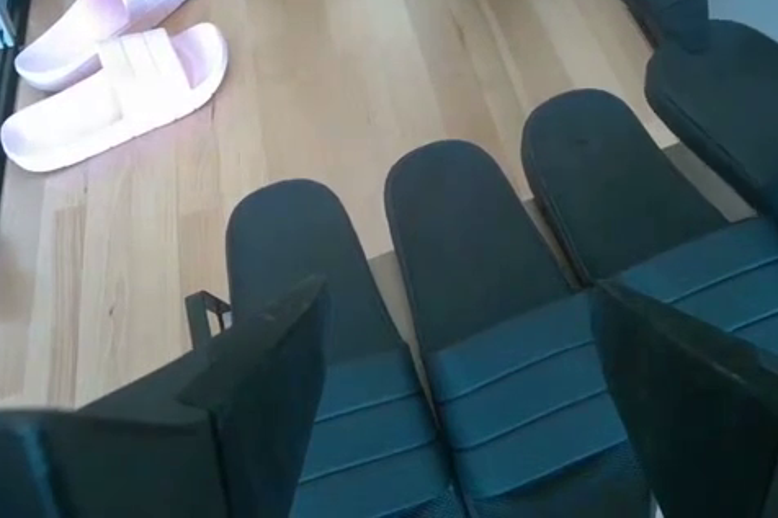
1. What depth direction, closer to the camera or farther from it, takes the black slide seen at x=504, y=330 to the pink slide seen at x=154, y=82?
Farther
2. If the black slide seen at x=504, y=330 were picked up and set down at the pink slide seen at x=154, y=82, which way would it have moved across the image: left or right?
Left
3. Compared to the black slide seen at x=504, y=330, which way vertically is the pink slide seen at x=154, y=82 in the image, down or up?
Up
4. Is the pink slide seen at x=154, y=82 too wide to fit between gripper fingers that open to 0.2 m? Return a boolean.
False
